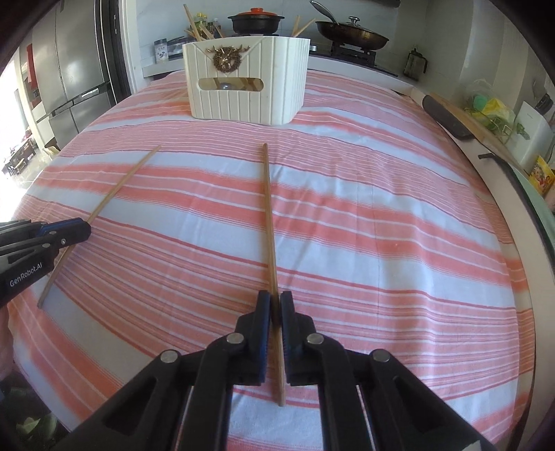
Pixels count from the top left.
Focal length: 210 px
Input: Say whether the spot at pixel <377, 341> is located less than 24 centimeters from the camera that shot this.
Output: yes
